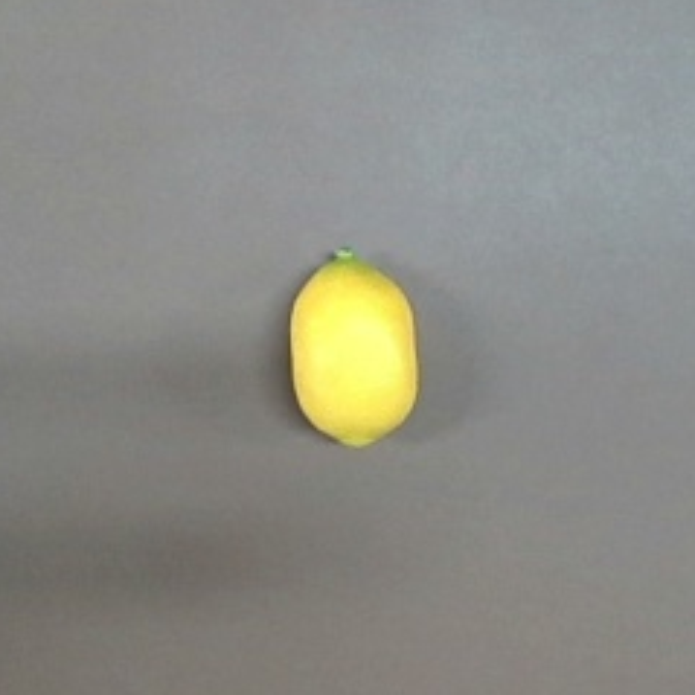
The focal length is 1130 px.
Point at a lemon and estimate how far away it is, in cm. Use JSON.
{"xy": [350, 318], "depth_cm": 51.6}
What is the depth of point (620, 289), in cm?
56.4
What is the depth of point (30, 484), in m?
0.592
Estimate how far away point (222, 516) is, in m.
0.591
